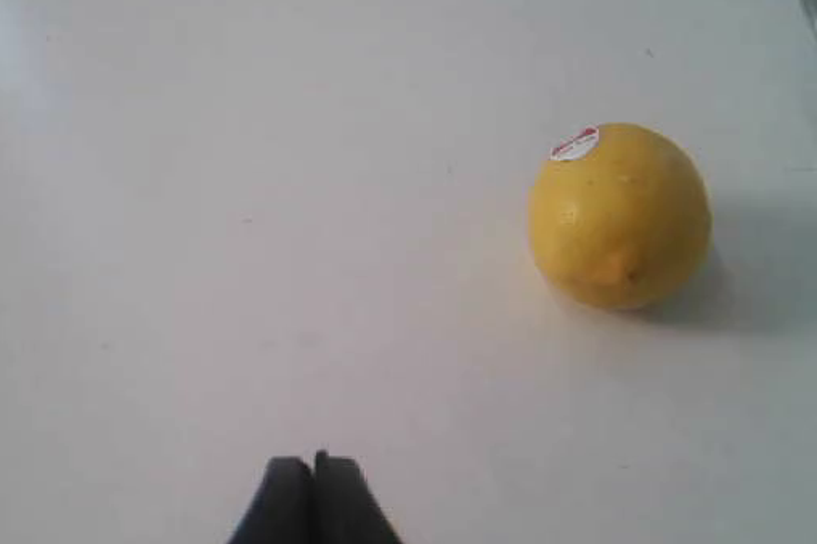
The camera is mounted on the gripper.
Compared with the fingertips, the red-and-white sticker at (569, 151) sits off to the side by 8.4 centimetres right.
The gap between the jaw tips and the lemon at (618, 211) is about 15.9 centimetres.
In the wrist camera image, pointing straight at the red-and-white sticker at (569, 151) requires the gripper to move up.
Along where the gripper points, the separation between its tips and the red-and-white sticker at (569, 151) is 15.5 centimetres.
